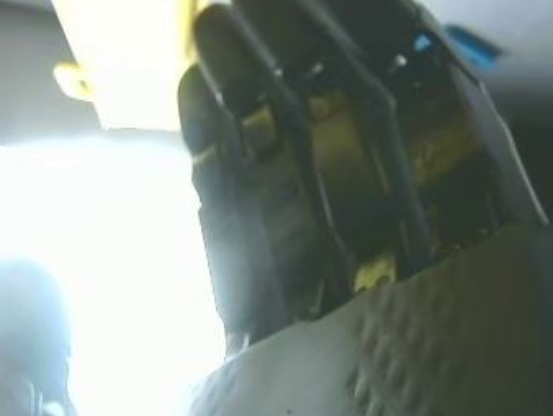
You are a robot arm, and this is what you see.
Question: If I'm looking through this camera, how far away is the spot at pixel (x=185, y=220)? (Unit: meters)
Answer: 0.460 m.

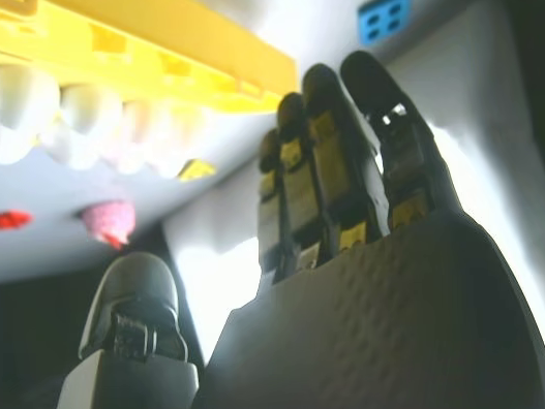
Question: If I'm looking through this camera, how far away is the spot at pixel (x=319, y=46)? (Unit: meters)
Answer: 0.355 m.

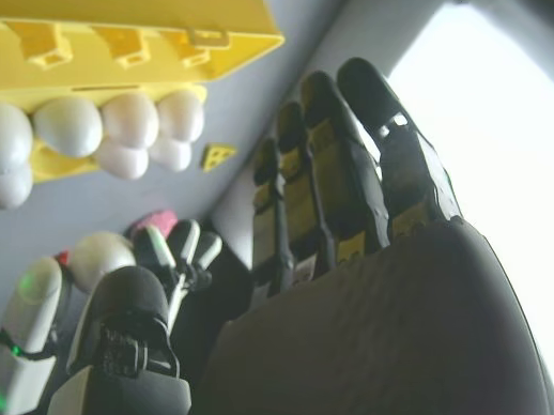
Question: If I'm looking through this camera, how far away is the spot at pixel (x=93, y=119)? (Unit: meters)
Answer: 0.248 m.

